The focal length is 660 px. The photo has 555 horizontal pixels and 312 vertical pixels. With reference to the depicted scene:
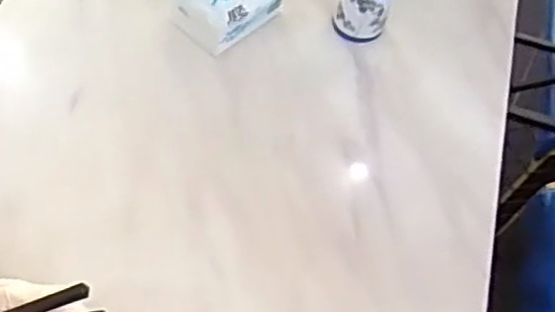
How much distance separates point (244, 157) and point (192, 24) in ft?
0.576

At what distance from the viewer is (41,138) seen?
2.163ft

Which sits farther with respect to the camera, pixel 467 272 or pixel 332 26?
pixel 332 26

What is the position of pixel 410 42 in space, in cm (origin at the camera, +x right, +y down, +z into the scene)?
(15.1, -13.5, 81.9)

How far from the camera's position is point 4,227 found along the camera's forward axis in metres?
0.595

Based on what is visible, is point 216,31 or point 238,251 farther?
point 216,31

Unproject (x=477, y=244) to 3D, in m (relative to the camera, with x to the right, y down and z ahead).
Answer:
(0.186, 0.084, 0.689)

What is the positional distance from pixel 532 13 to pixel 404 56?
0.721m

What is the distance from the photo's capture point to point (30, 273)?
0.578 m

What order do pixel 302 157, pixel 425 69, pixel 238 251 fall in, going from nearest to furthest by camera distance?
pixel 238 251
pixel 302 157
pixel 425 69

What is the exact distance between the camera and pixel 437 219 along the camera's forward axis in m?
0.699

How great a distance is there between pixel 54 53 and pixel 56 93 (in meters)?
0.055

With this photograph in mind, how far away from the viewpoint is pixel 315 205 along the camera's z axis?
681mm

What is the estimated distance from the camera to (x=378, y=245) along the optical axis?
2.205 ft

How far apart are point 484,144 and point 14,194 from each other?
19.39 inches

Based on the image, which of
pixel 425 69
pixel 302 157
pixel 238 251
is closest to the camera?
pixel 238 251

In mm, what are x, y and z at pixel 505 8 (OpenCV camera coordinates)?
(272, -182, 878)

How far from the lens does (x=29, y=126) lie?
66.3cm

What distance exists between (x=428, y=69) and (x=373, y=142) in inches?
5.20

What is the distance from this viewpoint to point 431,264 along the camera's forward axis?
0.671 metres

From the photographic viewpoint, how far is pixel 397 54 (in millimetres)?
807

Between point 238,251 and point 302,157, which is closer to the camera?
point 238,251

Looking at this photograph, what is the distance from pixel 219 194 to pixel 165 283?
0.109m
